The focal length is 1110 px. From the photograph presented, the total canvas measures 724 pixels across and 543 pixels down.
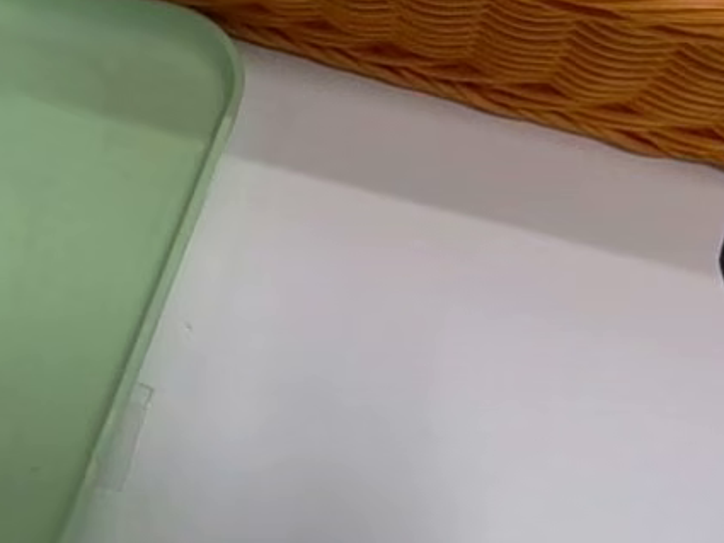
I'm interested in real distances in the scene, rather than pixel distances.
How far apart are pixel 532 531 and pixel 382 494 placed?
0.128 feet

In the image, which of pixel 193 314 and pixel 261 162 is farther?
pixel 261 162

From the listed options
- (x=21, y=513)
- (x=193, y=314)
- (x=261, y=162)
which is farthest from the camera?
(x=261, y=162)

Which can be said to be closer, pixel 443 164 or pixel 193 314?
pixel 193 314

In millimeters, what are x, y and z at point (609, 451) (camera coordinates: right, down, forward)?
(64, 48, 307)

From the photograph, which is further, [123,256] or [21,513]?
[123,256]

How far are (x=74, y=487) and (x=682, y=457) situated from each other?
0.161 m

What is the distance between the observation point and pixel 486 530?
0.289 m

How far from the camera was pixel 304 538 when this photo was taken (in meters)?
0.280

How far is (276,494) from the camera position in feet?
0.939

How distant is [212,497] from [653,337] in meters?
0.136

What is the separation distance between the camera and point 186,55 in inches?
14.16

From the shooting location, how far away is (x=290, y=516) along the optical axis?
284 millimetres

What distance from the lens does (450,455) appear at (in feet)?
0.984

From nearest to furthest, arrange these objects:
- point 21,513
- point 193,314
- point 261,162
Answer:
point 21,513 < point 193,314 < point 261,162

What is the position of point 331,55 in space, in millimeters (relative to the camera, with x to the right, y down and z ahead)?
(-11, -70, 362)

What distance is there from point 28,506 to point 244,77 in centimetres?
15.0

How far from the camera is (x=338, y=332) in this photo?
317 millimetres

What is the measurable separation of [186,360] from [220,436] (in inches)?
1.00

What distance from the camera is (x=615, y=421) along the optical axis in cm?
31.3

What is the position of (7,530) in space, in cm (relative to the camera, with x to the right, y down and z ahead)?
(-8.9, 6.5, 26.8)

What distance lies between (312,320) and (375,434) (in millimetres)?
39

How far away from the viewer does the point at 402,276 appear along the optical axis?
331 millimetres
